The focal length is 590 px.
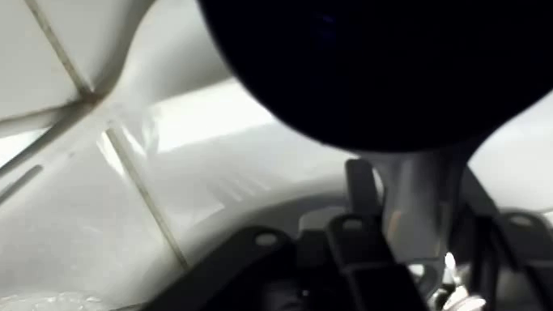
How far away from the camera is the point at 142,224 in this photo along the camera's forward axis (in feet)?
0.739

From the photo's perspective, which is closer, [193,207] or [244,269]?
[244,269]

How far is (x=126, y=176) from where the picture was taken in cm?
20.5

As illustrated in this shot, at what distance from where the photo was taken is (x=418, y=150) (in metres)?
0.125

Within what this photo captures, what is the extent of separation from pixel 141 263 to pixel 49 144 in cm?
7.3

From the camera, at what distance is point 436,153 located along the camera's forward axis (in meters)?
0.126

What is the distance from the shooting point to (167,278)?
0.252 m

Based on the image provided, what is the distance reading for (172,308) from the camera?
10.1cm

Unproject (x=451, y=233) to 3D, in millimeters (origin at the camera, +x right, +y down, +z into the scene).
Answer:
(45, 20, 151)

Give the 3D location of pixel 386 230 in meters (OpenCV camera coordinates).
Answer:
(0.026, 0.018, 0.142)

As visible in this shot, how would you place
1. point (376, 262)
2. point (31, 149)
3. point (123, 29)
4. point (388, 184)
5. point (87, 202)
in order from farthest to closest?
point (87, 202) > point (31, 149) > point (123, 29) > point (388, 184) > point (376, 262)

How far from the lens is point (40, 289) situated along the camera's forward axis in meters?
0.246

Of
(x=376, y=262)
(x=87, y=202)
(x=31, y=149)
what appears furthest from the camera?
(x=87, y=202)

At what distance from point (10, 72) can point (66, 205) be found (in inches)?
2.32

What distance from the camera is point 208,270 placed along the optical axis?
0.111 meters

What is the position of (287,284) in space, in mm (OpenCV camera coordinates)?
(2, 25, 117)

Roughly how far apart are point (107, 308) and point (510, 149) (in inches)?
7.02

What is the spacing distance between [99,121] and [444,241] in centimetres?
10.6

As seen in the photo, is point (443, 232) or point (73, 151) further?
point (73, 151)

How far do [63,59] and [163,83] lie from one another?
2.8 centimetres

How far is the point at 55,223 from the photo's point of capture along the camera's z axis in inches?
8.60

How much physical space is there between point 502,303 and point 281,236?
0.153 ft

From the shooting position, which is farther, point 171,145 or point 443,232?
point 171,145
